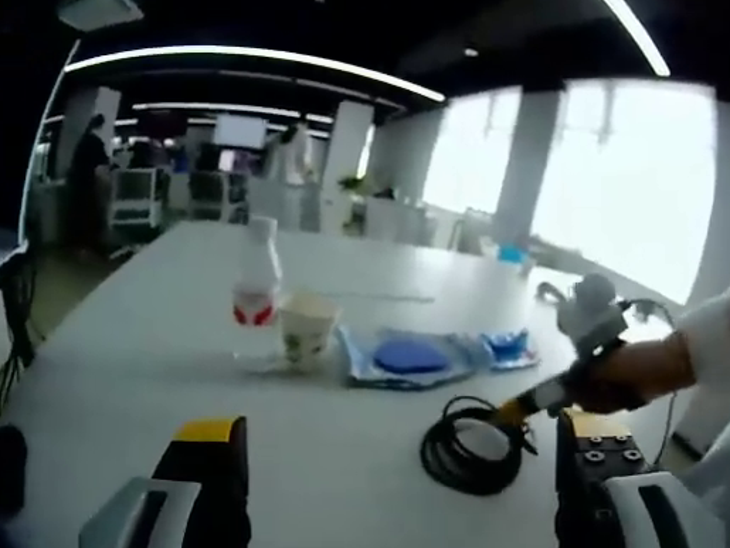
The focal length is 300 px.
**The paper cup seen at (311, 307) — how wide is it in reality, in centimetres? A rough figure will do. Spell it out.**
six centimetres

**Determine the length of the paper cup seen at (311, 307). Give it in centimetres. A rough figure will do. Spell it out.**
nine centimetres

